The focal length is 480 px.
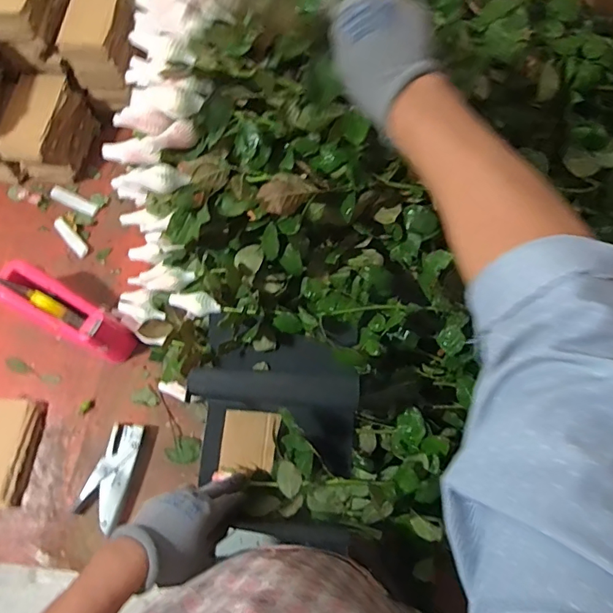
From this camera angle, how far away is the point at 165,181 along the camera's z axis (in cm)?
57.9

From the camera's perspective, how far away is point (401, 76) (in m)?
0.392

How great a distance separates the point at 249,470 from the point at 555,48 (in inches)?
27.21

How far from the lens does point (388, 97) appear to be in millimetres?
402

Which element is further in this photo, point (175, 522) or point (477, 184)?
point (175, 522)

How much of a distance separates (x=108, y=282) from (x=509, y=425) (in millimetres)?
736

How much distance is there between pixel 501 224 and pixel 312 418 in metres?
0.420

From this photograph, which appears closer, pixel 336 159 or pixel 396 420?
pixel 336 159

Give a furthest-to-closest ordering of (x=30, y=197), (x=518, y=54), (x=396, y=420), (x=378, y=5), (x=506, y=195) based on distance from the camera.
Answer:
(x=30, y=197)
(x=396, y=420)
(x=518, y=54)
(x=378, y=5)
(x=506, y=195)

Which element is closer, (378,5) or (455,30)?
(378,5)

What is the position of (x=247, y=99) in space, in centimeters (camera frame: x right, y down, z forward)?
(-7.2, -25.4, 58.4)

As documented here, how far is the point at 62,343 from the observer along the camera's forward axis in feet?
2.536

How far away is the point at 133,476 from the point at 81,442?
101mm

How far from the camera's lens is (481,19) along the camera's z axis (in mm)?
615

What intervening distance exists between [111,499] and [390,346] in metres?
0.454

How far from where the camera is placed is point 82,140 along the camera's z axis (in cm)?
88.0

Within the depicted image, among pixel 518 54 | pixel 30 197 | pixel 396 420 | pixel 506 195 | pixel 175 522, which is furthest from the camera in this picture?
pixel 30 197

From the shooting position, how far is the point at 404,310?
2.032 ft

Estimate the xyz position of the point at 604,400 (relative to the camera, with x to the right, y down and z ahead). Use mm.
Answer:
(152, 48, 243)

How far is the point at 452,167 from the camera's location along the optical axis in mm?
372

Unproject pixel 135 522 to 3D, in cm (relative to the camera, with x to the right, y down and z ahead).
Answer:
(-17.9, 22.7, 49.9)

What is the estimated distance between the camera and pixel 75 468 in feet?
2.363

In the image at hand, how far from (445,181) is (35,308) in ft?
2.054
